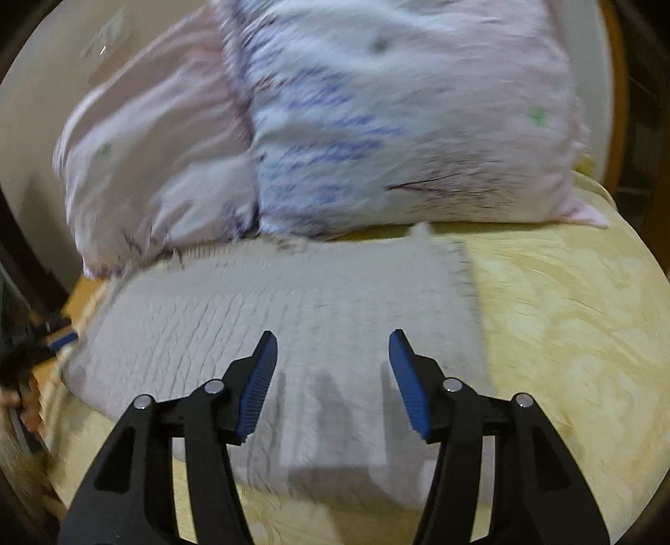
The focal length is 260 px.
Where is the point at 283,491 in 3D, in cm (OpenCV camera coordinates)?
(-3.3, 14.0, 12.1)

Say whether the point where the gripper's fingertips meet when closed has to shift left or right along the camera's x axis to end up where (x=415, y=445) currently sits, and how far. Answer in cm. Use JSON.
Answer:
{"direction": "right", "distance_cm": 4.9}

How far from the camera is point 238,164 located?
0.928 ft

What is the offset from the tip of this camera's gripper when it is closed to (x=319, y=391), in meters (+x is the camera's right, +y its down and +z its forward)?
(-0.011, 0.046, 0.042)

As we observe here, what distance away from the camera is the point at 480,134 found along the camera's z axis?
17.8 cm

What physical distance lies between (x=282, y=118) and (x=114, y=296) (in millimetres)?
394

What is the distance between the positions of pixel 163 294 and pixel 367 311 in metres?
0.27

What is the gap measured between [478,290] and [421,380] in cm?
15.4

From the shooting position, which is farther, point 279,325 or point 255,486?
point 279,325

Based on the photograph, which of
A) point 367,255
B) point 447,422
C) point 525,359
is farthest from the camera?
point 367,255

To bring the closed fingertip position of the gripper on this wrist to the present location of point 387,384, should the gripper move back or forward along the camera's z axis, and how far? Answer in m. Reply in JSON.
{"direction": "forward", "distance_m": 0.034}

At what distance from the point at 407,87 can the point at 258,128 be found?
0.16 m

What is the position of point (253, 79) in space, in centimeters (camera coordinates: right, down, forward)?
(-8.7, -21.4, 21.0)

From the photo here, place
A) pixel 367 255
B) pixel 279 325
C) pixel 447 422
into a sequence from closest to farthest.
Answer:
pixel 447 422
pixel 279 325
pixel 367 255

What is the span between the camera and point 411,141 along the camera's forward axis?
0.20 m

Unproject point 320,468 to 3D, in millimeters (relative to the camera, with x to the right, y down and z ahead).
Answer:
(-8, 122, 130)

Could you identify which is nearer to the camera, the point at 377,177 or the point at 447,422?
the point at 447,422

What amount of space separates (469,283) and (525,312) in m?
0.06

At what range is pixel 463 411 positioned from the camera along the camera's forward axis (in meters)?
0.06

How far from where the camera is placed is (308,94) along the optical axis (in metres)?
0.20

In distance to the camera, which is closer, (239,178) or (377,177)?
(377,177)

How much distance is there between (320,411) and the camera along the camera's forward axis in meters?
0.16

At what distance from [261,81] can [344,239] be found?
20.2 centimetres

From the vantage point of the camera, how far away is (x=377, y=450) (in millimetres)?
131

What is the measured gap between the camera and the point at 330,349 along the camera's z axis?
0.634ft

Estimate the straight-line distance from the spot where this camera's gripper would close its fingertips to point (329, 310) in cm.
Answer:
9.0

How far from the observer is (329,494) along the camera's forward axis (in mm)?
117
